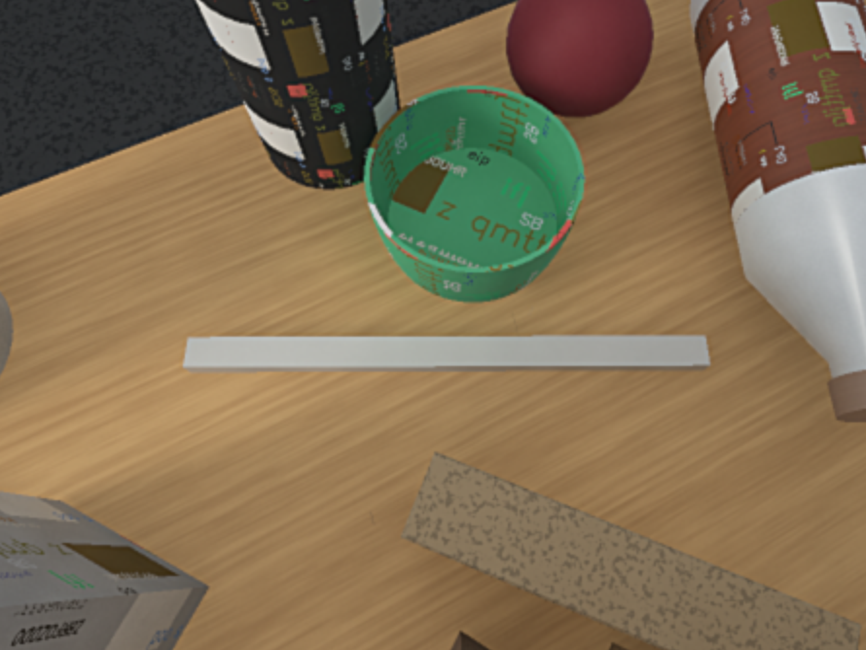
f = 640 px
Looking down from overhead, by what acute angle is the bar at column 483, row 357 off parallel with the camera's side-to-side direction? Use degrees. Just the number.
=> 1
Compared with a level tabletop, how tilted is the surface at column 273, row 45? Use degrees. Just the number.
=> 90
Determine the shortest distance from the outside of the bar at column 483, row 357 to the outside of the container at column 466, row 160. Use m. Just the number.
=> 0.016
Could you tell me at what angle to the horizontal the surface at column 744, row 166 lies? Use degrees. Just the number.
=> 78
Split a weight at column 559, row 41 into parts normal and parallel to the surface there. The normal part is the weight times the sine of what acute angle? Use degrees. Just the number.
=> 42
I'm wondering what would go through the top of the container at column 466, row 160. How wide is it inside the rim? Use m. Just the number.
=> 0.084
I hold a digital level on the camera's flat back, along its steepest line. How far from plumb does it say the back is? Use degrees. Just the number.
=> 70
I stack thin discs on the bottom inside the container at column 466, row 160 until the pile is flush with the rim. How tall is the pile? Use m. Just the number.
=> 0.038
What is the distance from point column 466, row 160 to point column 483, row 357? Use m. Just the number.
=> 0.098
